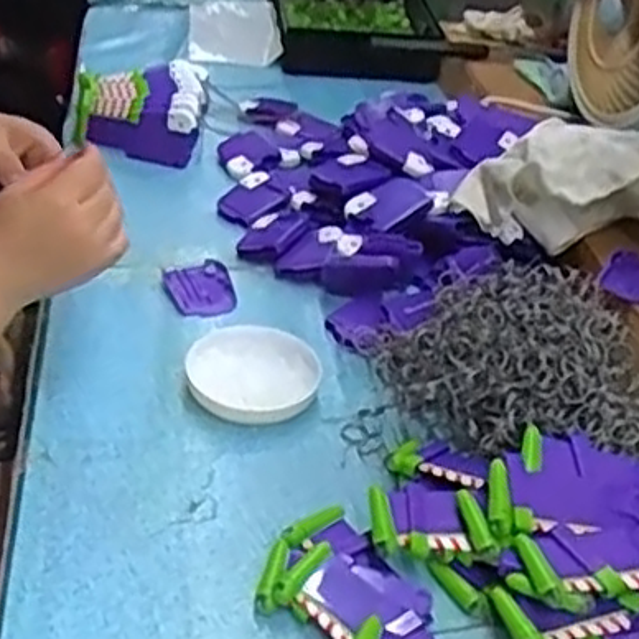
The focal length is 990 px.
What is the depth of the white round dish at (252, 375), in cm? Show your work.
Edges: (184, 372), (322, 372)
True span ~ 9.4 cm
Span in pixels = 322 - 184 = 138 px
Distance = focal length * true span / span in pixels = 990 * 9.4 / 138 = 67.4 cm
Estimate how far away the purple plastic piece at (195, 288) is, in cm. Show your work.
Edges: (163, 288), (234, 288)
True span ~ 5.6 cm
Span in pixels = 234 - 163 = 71 px
Distance = focal length * true span / span in pixels = 990 * 5.6 / 71 = 78.1 cm
